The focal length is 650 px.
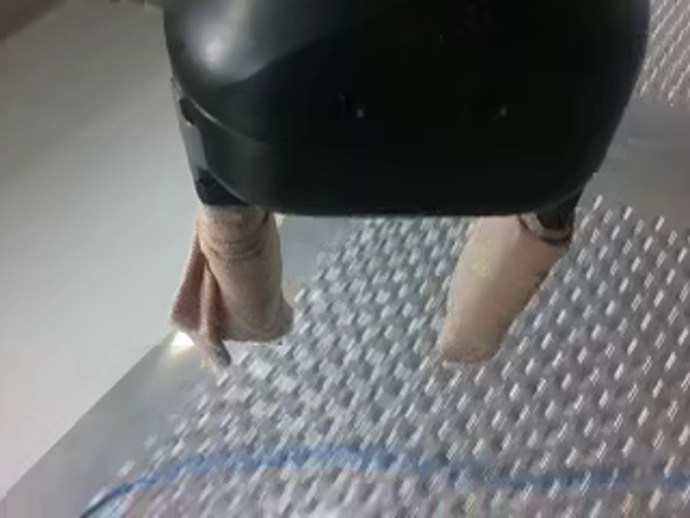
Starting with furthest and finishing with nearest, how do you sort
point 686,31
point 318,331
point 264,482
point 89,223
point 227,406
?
point 686,31 > point 89,223 > point 318,331 > point 227,406 > point 264,482

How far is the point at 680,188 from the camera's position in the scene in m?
0.438

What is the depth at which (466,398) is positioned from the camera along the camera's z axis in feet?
1.168

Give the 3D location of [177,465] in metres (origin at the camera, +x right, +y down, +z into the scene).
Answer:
(-0.091, 0.112, 0.354)

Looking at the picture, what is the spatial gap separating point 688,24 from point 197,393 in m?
0.504

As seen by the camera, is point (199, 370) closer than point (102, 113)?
Yes

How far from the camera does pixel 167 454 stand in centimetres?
35.9

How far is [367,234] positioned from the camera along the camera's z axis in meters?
0.453

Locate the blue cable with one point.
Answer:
(408, 462)

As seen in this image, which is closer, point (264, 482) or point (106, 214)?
point (264, 482)

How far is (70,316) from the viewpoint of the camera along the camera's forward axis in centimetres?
44.2

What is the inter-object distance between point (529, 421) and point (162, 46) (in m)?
0.534

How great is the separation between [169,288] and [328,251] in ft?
0.368

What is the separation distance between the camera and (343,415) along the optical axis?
1.178 feet

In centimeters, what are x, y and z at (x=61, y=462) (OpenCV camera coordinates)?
(-16.0, 11.5, 36.6)

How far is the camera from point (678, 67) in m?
0.529

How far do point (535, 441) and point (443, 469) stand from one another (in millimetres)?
49

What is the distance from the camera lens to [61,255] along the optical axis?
19.08 inches
